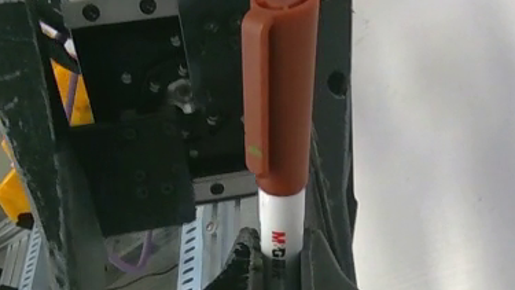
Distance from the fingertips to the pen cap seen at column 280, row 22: 73 millimetres.
